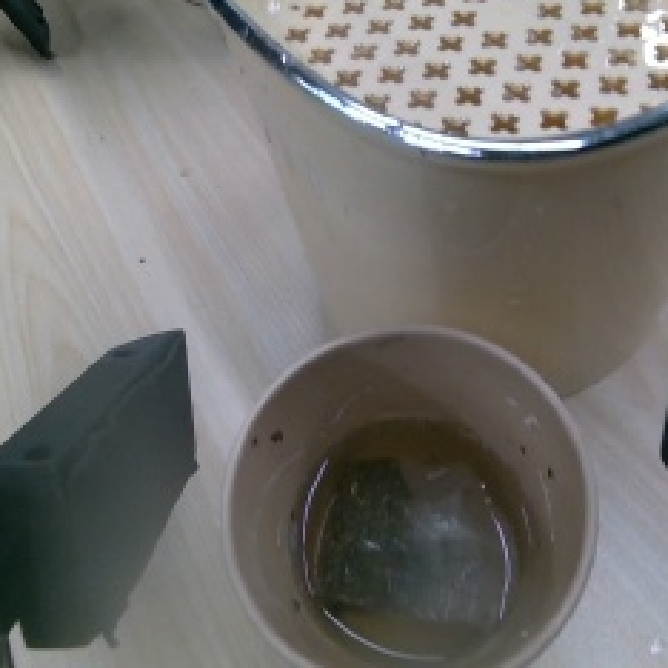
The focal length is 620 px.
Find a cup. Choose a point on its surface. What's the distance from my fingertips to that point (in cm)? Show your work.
Where the fingertips would meet: pixel (421, 360), depth ≈ 11.2 cm
Cup: pixel (412, 403), depth ≈ 16.4 cm
Ahead = object depth − fingertip depth = 16.4 − 11.2 = 5.2 cm
Right of the fingertips ≈ 0.2 cm
Down from the fingertips ≈ 1.4 cm
Distance = √(ahead² + right² + down²) = √(5.2² + 0.2² + 1.4²) = 5.4 cm
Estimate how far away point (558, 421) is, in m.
0.128
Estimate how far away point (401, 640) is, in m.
0.144
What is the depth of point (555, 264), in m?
0.133
